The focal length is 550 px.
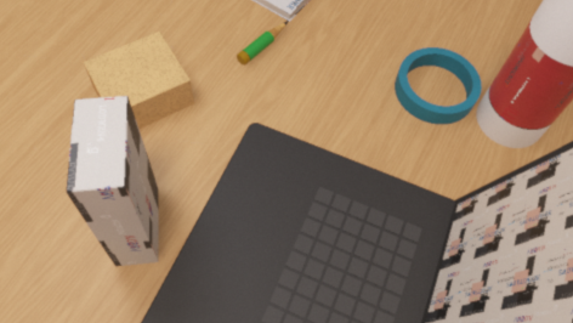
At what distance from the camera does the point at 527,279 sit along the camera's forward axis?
41.7 centimetres

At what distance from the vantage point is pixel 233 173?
0.593 meters

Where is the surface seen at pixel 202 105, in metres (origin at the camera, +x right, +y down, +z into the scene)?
(-0.100, -0.067, 0.645)

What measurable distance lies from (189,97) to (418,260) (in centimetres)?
30.1

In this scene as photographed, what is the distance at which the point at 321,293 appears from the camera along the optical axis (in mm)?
539

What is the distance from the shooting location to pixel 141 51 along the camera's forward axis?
61.6 cm

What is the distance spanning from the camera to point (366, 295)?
540 millimetres

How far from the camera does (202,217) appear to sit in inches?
22.35

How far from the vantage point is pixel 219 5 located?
28.34 inches

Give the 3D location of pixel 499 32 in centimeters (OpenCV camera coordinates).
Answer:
(27.6, -17.0, 72.2)

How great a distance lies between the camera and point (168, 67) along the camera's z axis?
0.608 metres

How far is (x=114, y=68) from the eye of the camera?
60.3cm

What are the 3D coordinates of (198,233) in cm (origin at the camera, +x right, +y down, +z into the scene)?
(-8.9, 7.1, 56.0)
